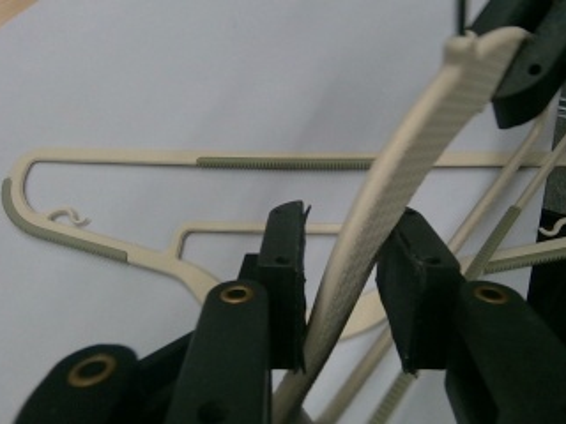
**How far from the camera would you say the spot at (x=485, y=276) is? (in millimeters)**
204mm.

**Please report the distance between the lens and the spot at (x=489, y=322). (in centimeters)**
Close to 6.3cm.

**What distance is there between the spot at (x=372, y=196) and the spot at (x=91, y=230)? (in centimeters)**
Somewhere around 22.1cm.

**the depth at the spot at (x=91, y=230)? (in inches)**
The spot at (x=91, y=230) sits about 9.7in away.

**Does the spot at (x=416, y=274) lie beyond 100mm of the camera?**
no

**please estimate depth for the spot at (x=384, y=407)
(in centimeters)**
17.5cm or so.

